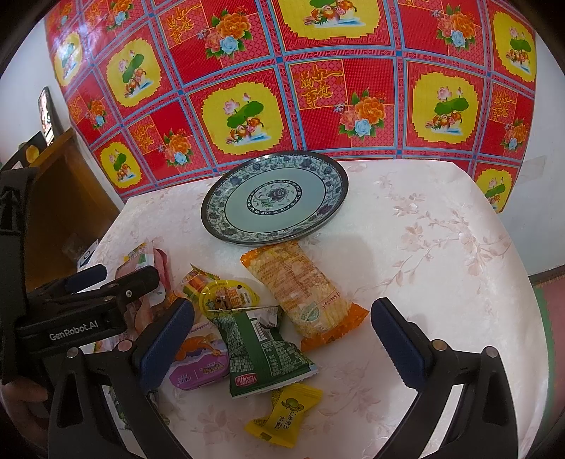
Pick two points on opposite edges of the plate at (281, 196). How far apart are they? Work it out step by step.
True size ≈ 17.2 cm
Opposite edges: (201, 216), (348, 180)
Size in pixels = √((348 - 201)² + (216 - 180)²) = 151 px
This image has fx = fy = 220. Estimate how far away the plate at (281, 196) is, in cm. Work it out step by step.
Depth = focal length × true size / size in pixels = 220 × 17.2 / 151 = 25.1 cm
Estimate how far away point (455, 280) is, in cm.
13.5
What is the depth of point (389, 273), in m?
0.161
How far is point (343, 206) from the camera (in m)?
0.225
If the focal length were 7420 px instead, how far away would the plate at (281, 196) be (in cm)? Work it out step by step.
Depth = focal length × true size / size in pixels = 7420 × 17.2 / 151 = 845.2 cm
